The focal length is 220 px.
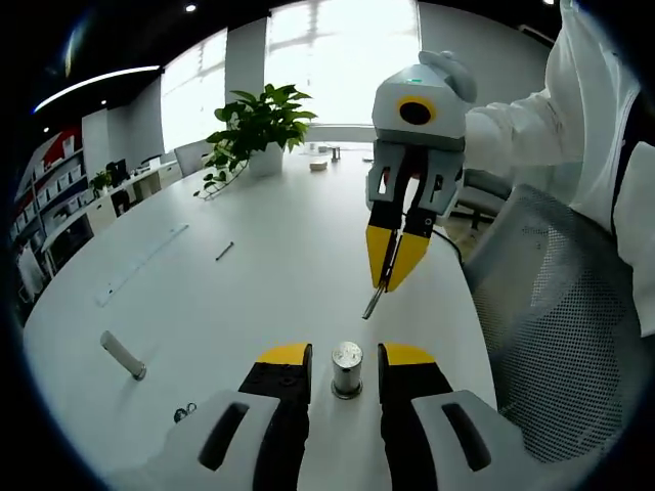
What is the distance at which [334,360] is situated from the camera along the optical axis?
0.123 meters

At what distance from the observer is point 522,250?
206 mm

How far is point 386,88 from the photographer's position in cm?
11.8

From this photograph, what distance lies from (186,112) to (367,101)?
2823 millimetres

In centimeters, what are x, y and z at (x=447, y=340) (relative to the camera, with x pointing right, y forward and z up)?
(11.3, 19.5, -9.6)

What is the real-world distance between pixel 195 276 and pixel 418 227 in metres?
0.311

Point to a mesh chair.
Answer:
(542, 308)

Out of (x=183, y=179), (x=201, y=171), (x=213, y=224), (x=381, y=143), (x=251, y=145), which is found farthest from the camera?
(x=201, y=171)

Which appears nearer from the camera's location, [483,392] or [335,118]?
[483,392]

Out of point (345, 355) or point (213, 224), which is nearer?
point (345, 355)

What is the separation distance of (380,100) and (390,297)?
0.688ft

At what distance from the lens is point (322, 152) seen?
117.6 centimetres

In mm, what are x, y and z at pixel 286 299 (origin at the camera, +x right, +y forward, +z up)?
(-66, 249, -60)

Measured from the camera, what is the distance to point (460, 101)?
0.371 ft

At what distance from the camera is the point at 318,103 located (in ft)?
6.473

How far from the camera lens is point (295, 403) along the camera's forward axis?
6.1 cm

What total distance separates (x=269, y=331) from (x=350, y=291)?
0.358ft

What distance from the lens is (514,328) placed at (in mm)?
187
